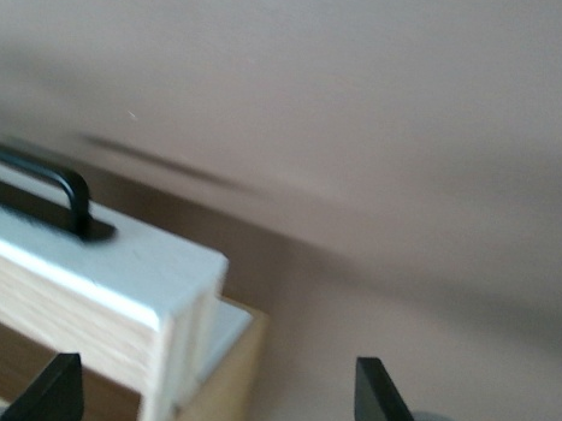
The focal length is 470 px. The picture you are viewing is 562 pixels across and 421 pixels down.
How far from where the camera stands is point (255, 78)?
0.365 m

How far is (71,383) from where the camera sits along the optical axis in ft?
0.461

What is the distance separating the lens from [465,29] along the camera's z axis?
1.017ft

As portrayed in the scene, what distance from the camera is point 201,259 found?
0.284 m

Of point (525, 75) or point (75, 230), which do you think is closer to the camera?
point (75, 230)

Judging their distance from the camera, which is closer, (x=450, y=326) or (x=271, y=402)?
(x=450, y=326)

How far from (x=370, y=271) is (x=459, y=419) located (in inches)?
5.77

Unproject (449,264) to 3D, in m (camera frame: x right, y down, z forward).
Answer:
(0.127, 0.040, 0.362)

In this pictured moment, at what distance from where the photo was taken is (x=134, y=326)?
317 millimetres

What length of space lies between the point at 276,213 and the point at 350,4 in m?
0.172

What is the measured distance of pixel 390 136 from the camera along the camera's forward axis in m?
0.346

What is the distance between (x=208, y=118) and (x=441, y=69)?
0.184 m

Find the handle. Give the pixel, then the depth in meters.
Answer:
(7, 155), 0.266 meters

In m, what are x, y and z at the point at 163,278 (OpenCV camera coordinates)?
(-0.064, 0.037, 0.251)

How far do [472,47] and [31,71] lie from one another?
1.277 ft

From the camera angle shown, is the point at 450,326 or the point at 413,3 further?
the point at 450,326

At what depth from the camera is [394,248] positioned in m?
0.372

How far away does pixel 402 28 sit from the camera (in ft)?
1.054
